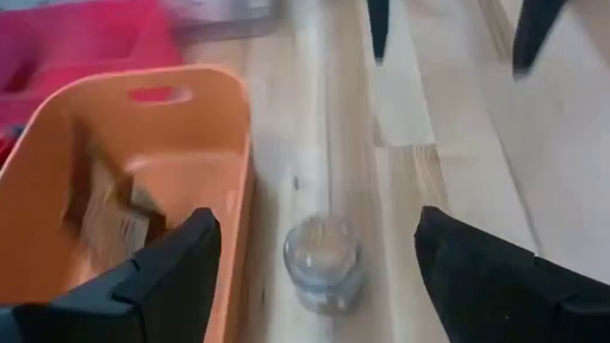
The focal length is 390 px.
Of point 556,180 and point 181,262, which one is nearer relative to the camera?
point 181,262

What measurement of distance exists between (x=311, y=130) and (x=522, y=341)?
267 millimetres

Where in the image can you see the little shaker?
(323,262)

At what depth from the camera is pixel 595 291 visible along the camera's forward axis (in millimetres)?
64

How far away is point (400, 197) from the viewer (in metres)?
0.281

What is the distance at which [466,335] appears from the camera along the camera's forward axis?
8.5 centimetres

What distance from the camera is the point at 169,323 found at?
0.226ft

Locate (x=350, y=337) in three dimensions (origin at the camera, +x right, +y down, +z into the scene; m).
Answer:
(0.027, 0.098, 0.232)

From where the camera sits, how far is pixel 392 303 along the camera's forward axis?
0.241 m

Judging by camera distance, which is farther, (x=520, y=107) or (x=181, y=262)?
(x=520, y=107)

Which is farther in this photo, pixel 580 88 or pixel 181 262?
pixel 580 88

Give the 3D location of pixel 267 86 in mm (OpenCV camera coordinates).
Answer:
(-36, -80, 361)

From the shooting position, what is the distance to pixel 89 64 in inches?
15.07

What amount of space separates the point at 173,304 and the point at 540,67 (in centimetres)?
36.7

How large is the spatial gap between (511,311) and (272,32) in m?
0.385

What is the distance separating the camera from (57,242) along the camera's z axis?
259 millimetres

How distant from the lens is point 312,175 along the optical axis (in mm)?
299

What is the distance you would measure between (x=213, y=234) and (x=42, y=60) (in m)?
0.413
